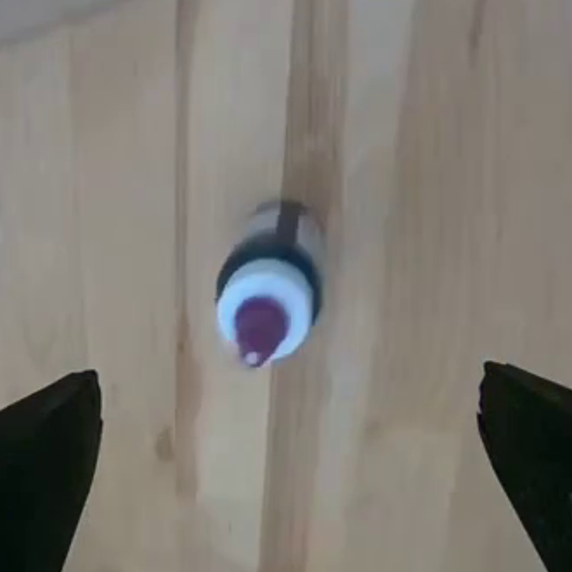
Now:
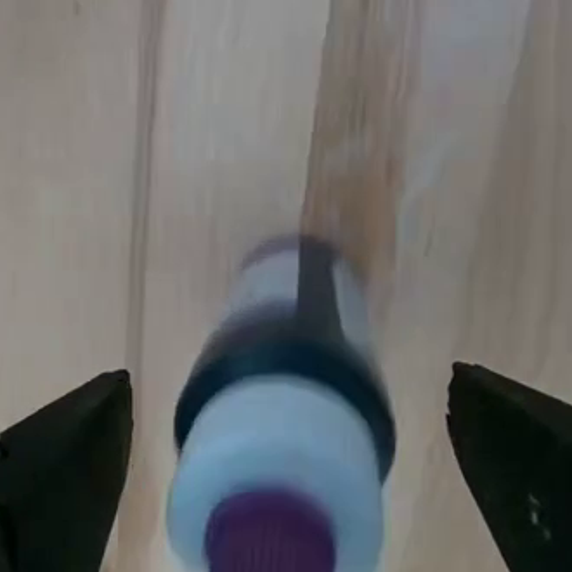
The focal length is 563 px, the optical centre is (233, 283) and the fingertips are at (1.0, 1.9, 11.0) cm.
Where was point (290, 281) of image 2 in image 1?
[273, 220]
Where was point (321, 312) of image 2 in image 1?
[290, 238]
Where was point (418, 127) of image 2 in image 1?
[350, 130]
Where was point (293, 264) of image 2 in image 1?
[276, 213]
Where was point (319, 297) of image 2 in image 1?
[291, 232]
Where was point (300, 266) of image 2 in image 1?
[280, 213]
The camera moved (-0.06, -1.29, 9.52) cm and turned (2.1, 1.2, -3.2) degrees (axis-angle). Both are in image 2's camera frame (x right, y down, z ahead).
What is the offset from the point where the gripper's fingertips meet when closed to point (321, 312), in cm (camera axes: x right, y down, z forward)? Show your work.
Match in image 1: (290, 238)
Lens distortion: small
With the camera's turn undone = (290, 238) rotated by (-2.1, -1.2, 3.2) degrees = (280, 262)
Parallax in y = 262 - 312 = -50 px
Pixels from centre = 262 - 283 = -21 px
Depth = (focal length * move down - pixels from centre * move ahead) / parallax = (563 * (-1.29) - (-21) * 9.52) / (-50) = (-726.27 - (-199.92)) / (-50) = -526.35 / (-50) = 10.5 cm
Right of the camera = (x - centre x) * depth / focal length = (321 - 233) * 10.5 / 563 = 1.6 cm
Down from the camera = (y - centre y) * depth / focal length = (312 - 283) * 10.5 / 563 = 0.5 cm
Offset = (right, down, depth) - fingertips = (1.6, 0.5, 10.5) - (1.0, 1.9, 11.0) = (0.6, -1.4, -0.5) cm
Between the fingers? maybe
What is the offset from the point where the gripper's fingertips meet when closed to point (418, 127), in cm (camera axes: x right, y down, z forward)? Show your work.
Match in image 1: (350, 130)
Lens distortion: small
With the camera's turn undone = (350, 130) rotated by (-2.1, -1.2, 3.2) degrees = (344, 159)
Parallax in x = 344 - 418 = -74 px
Pixels from centre = 344 - 233 = 111 px
Depth = (focal length * move right - pixels from centre * move ahead) / parallax = (563 * (-0.06) - 111 * 9.52) / (-74) = (-33.78 - 1056.72) / (-74) = -1090.5 / (-74) = 14.7 cm
Right of the camera = (x - centre x) * depth / focal length = (418 - 233) * 14.7 / 563 = 4.8 cm
Down from the camera = (y - centre y) * depth / focal length = (127 - 283) * 14.7 / 563 = -4.1 cm
Offset = (right, down, depth) - fingertips = (4.8, -4.1, 14.7) - (1.0, 1.9, 11.0) = (3.8, -6.0, 3.7) cm
Between the fingers? no
